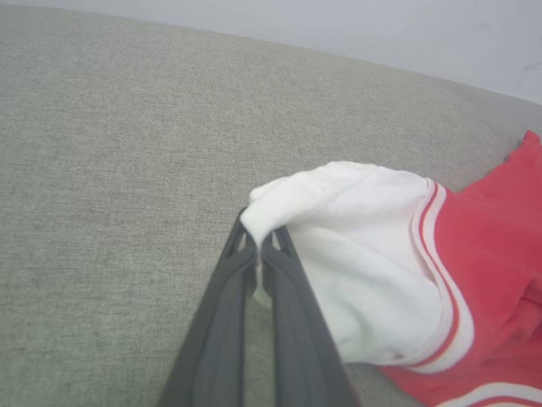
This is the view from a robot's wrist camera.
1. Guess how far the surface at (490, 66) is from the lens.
Approx. 62 centimetres.
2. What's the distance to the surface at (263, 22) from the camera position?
Approx. 50 centimetres.
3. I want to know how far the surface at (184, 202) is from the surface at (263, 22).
Approx. 48 centimetres.
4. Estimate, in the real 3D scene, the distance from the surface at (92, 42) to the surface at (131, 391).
Approx. 31 centimetres.
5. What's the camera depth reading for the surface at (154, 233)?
Approx. 16 centimetres.
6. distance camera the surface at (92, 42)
Approx. 27 centimetres.
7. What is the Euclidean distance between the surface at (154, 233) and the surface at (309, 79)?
Approx. 24 centimetres.
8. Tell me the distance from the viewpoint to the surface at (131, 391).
Approx. 12 centimetres.
